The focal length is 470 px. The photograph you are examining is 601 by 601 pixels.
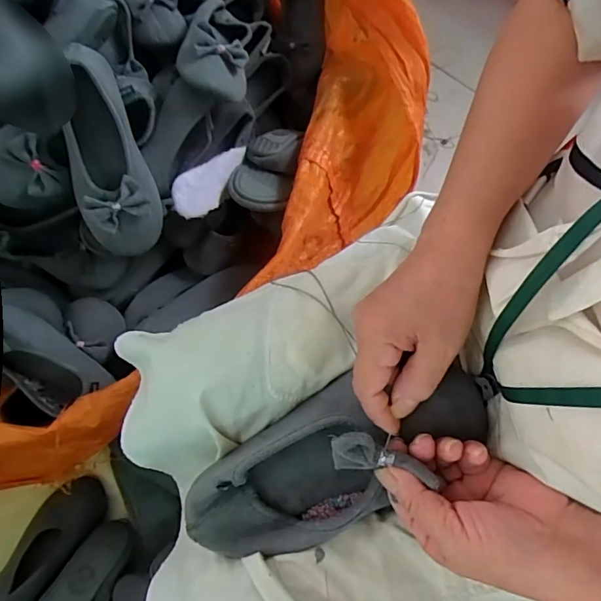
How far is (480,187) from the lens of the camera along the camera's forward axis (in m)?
0.305

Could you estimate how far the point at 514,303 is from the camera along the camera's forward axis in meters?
0.255

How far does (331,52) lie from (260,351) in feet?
2.359

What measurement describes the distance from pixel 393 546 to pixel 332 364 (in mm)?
138

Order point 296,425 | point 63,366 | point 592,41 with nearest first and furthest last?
point 592,41 < point 296,425 < point 63,366

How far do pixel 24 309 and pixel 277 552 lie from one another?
48.7 cm

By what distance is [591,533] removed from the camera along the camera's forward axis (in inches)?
10.37

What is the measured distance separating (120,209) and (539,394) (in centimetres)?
49.7

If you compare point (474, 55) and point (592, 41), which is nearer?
point (592, 41)

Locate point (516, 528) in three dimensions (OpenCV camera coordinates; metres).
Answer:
(0.122, 0.128, 0.265)

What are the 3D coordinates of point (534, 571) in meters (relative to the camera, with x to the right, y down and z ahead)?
(0.127, 0.147, 0.255)

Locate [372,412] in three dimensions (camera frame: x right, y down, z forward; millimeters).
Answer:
(48, 74, 313)

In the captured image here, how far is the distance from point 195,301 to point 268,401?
0.364 meters

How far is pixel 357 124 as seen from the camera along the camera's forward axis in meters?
0.808

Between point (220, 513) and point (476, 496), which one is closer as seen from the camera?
point (476, 496)

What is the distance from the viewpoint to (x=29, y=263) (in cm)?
72.5

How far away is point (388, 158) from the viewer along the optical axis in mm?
840

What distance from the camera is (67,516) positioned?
71.7 cm

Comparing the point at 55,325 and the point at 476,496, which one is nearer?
the point at 476,496

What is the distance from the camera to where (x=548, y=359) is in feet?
0.827

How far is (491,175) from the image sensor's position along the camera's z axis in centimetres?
30.6

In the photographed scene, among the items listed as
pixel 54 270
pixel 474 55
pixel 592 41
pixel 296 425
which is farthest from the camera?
pixel 474 55

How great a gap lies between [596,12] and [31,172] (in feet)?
1.915
